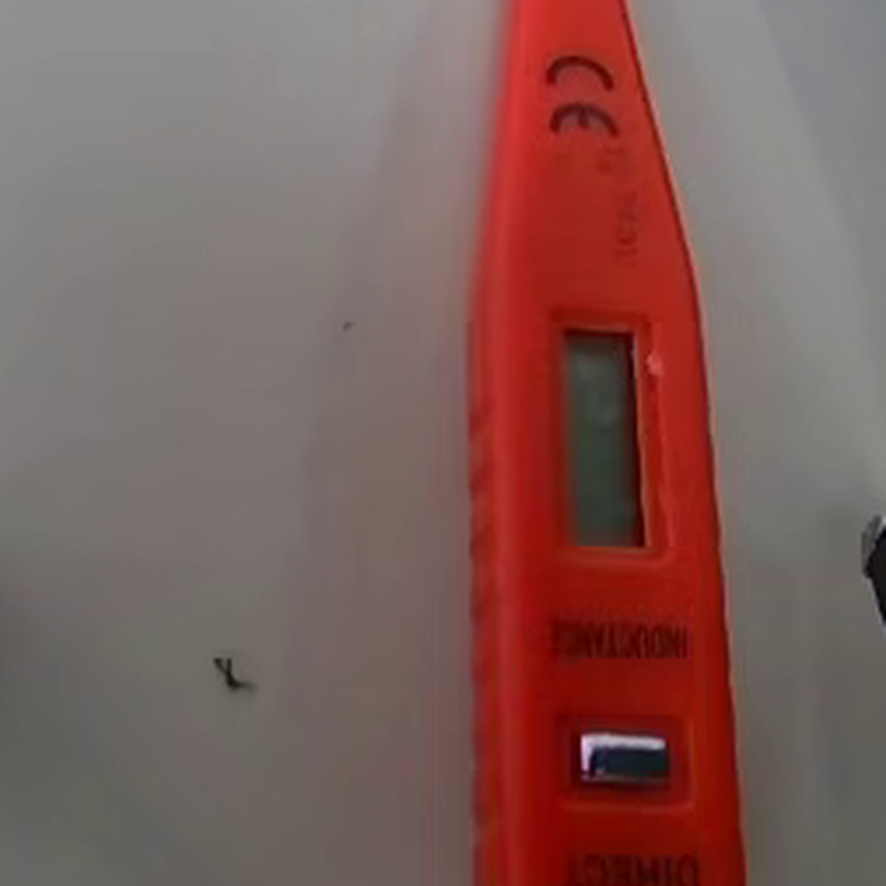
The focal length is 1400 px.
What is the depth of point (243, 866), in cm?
9.5
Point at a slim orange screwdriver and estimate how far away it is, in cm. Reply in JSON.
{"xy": [607, 849], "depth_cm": 8.6}
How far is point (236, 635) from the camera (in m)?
0.099
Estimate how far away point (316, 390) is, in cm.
10.3
